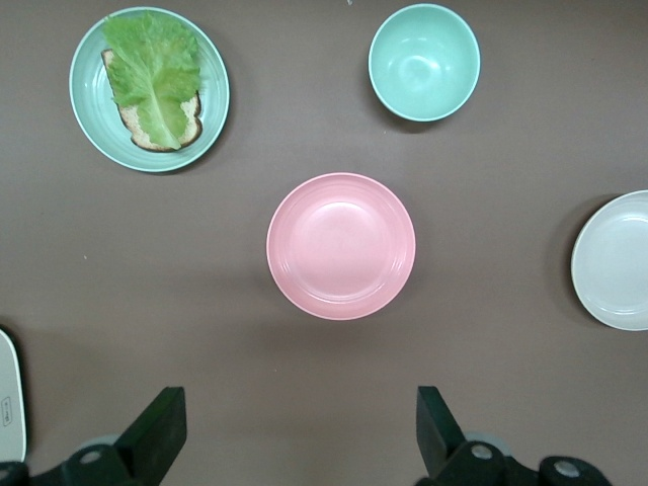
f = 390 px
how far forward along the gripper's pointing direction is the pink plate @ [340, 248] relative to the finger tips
38.3 centimeters.
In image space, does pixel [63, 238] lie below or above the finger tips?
Above.
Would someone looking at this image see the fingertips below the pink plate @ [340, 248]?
Yes.
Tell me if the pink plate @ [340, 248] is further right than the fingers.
Yes.
